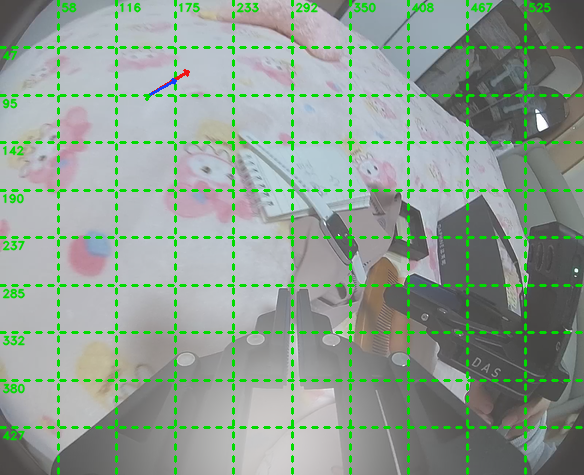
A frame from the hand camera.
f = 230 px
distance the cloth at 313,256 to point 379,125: 30.2 cm.
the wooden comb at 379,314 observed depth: 19.7 cm.
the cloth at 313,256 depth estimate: 18.2 cm.
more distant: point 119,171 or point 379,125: Point 379,125.
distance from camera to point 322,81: 30.3 cm.
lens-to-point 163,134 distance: 14.9 cm.
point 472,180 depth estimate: 57.6 cm.
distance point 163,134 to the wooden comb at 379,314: 25.4 cm.
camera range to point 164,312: 11.6 cm.
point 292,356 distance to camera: 14.3 cm.
